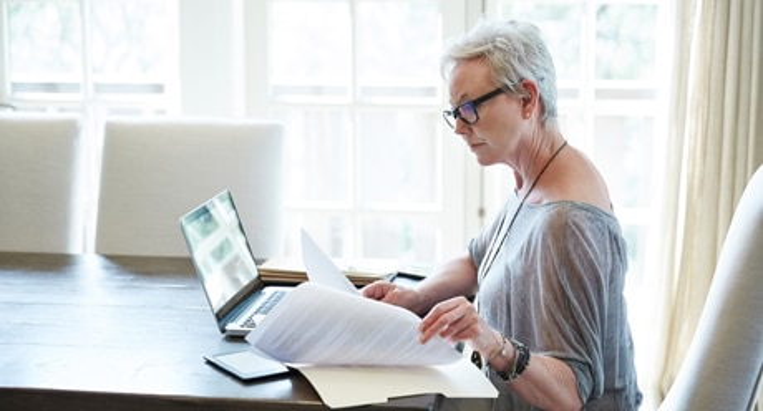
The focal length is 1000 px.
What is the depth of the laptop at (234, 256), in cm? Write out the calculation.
Edges: (192, 209), (259, 321)
Real size across the line of sight ≈ 24.7 cm
Apparent size = sqrt((259 - 192)^2 + (321 - 209)^2) = 131 px
Depth = focal length * real size / apparent size = 1000 * 24.7 / 131 = 188.5 cm
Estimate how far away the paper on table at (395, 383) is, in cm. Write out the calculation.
Edges: (312, 387), (489, 380)
Real size across the line of sight ≈ 26.1 cm
Apparent size = sqrt((489 - 312)^2 + (387 - 380)^2) = 177 px
Depth = focal length * real size / apparent size = 1000 * 26.1 / 177 = 147.5 cm
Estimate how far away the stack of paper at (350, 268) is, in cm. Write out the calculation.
Edges: (257, 267), (397, 271)
Real size across the line of sight ≈ 29.8 cm
Apparent size = sqrt((397 - 257)^2 + (271 - 267)^2) = 140 px
Depth = focal length * real size / apparent size = 1000 * 29.8 / 140 = 212.9 cm
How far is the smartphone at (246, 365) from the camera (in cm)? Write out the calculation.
Edges: (204, 357), (288, 371)
Real size across the line of sight ≈ 13.2 cm
Apparent size = sqrt((288 - 204)^2 + (371 - 357)^2) = 85 px
Depth = focal length * real size / apparent size = 1000 * 13.2 / 85 = 155.3 cm
